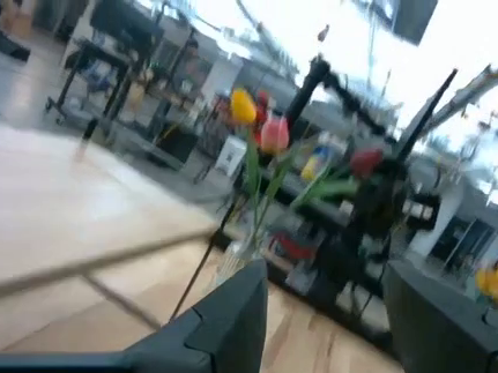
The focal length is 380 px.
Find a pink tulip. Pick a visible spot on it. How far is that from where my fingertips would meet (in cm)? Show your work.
Where the fingertips would meet: pixel (328, 276), depth ≈ 11.0 cm
Pink tulip: pixel (275, 134), depth ≈ 57.4 cm
Ahead = object depth - fingertip depth = 57.4 - 11.0 = 46.4 cm
Right of the fingertips ≈ -3.7 cm
Down from the fingertips ≈ -13.6 cm
Straight-line distance = √(ahead² + right² + down²) = √(46.4² + (-3.7)² + (-13.6)²) = 48.5 cm
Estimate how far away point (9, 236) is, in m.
0.201
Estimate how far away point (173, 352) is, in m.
0.057
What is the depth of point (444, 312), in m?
0.073
